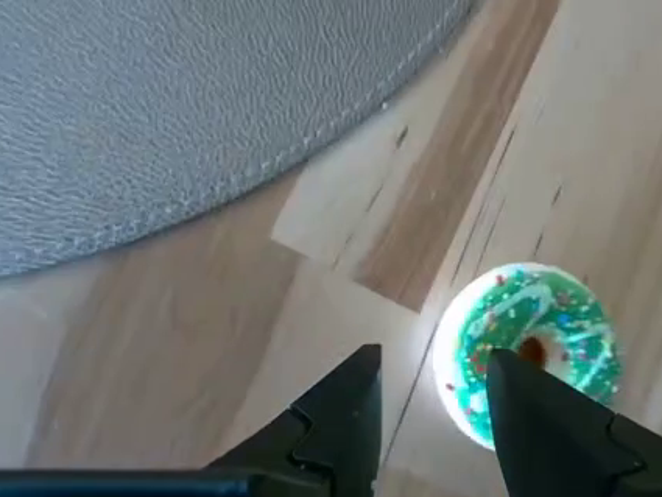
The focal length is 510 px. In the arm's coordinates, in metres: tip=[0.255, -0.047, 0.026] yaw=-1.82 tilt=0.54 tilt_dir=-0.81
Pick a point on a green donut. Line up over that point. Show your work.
Green donut: pixel (530, 341)
Going straight down, the gripper lands at: (404, 368)
Error right in the image ~ 0.028 m
Error up in the image ~ 0.007 m
Image right, in the arm's axes = (cos(yaw), sin(yaw)) = (cos(-1.82), sin(-1.82)) = (-0.247, -0.969)
Image up, in the arm's axes = (-sin(yaw), cos(yaw)) = (0.969, -0.247)
Move = error right * image right + error up * image up = 0.028 * (-0.247, -0.969) + 0.007 * (0.969, -0.247) = (0.000, -0.029) m
Goal = tip + move = (0.255, -0.047) + (0.000, -0.029) = (0.255, -0.076) m
Length of the move = sqrt(0.000**2 + (-0.029)**2) = 0.029 m
Lined up before the move (within 0.02 m)? 0.029 >= 0.02, so no
